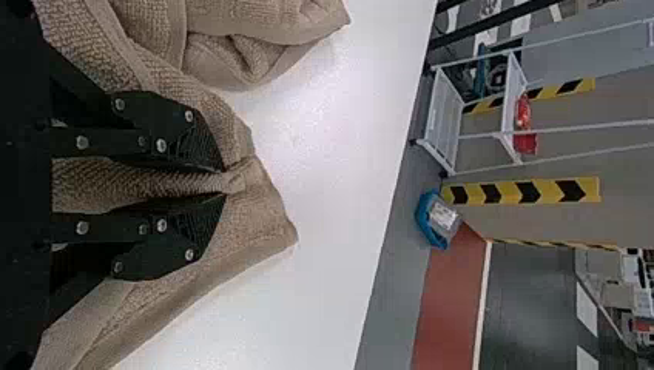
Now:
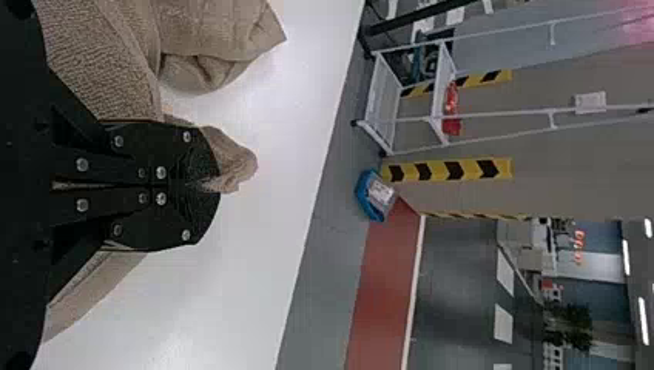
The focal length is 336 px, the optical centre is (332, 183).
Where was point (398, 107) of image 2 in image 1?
[460, 124]
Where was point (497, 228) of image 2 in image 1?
[575, 258]
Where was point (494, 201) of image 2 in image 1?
[577, 227]
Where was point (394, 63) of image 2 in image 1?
[455, 79]
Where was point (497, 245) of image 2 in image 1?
[576, 278]
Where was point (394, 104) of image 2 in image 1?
[455, 121]
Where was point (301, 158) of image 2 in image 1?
[369, 175]
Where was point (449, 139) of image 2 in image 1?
[522, 157]
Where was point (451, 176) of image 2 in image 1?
[524, 199]
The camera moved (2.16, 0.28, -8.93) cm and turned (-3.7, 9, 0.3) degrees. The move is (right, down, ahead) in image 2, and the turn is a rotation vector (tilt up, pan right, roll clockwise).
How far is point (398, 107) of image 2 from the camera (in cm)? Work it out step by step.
In image 1: (460, 124)
Lens distortion: small
Without the rotation = (460, 124) rotated by (3.7, -9, -0.3) degrees = (403, 104)
Parallax in x = 403 - 398 = 5 px, too small to triangulate
Depth by eye: about 237.5 cm
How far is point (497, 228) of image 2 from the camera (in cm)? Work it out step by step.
In image 1: (575, 258)
Lens distortion: small
Without the rotation = (575, 258) rotated by (3.7, -9, -0.3) degrees = (500, 229)
Parallax in x = 500 - 497 = 3 px, too small to triangulate
Depth by eye: about 590.0 cm
